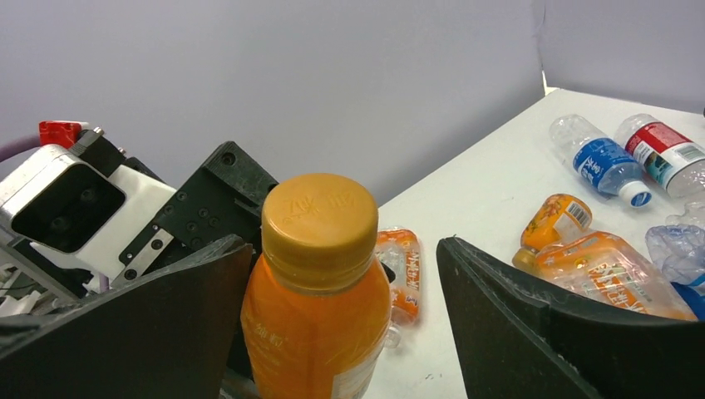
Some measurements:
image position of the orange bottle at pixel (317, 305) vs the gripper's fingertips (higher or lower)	Lower.
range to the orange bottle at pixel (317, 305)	11 centimeters.
